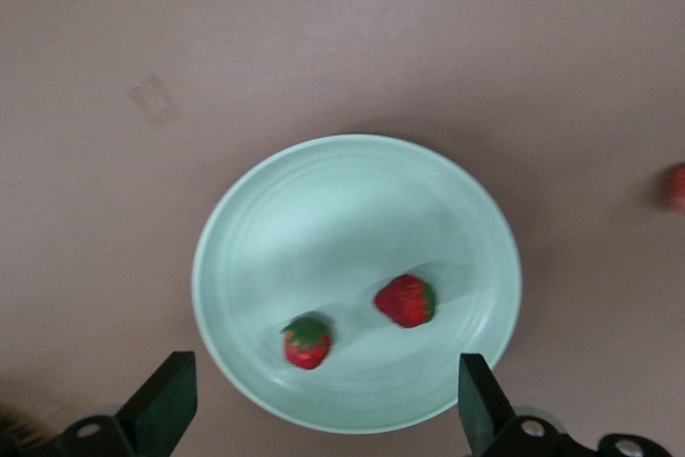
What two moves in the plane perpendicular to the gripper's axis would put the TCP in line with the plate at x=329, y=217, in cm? 0.7 to the left, 3.7 up
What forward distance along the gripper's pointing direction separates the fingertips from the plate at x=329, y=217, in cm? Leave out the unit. 11.9
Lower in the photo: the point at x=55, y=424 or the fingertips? the point at x=55, y=424
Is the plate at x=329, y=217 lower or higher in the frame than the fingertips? higher
